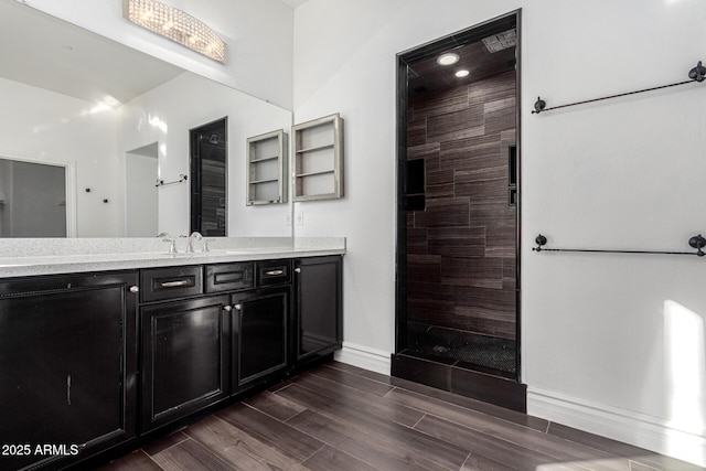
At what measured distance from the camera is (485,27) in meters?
2.12

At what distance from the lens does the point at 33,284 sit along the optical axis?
1.27m

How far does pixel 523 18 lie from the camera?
77.4 inches

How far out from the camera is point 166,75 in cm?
220

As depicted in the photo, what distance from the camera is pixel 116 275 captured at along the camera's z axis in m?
1.50

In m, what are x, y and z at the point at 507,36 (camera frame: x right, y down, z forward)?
(1.03, -1.31, 2.31)

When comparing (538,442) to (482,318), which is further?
(482,318)

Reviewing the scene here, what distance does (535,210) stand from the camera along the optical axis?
1.93 m

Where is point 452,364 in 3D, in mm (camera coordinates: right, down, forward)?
(640, 828, 2238)

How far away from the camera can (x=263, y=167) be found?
113 inches

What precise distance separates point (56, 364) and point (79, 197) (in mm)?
973

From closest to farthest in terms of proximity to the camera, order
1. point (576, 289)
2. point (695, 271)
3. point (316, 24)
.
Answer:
point (695, 271) → point (576, 289) → point (316, 24)

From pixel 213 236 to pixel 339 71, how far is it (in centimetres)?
162

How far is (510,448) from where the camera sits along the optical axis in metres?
1.61

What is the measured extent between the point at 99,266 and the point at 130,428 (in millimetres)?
731

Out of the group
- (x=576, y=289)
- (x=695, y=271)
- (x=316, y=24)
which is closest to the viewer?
(x=695, y=271)

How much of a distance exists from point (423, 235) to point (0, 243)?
3.03 metres

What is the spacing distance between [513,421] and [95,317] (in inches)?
80.8

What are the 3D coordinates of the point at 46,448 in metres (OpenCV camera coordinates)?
(-1.13, 0.79, 1.29)

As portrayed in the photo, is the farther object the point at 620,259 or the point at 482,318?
the point at 482,318

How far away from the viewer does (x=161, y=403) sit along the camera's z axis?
1.64 meters

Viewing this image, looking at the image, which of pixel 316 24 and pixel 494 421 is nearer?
pixel 494 421

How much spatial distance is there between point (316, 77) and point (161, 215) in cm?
167
